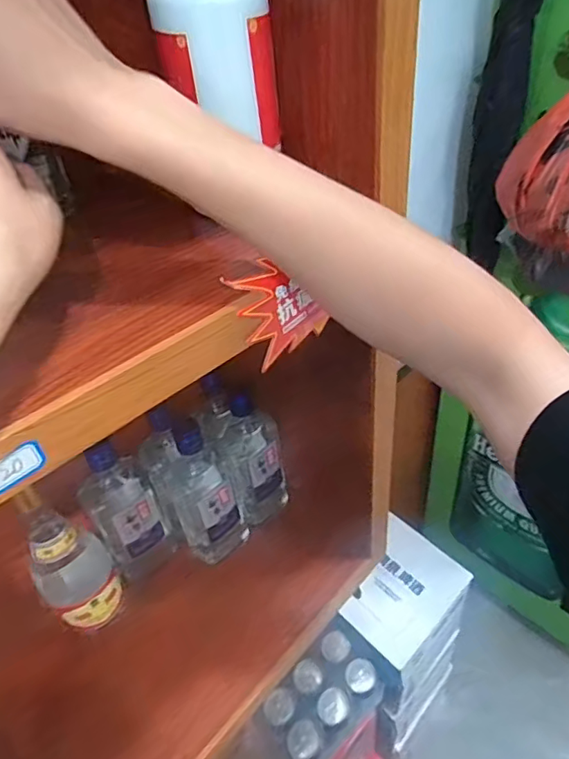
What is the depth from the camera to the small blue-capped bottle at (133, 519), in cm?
62.3
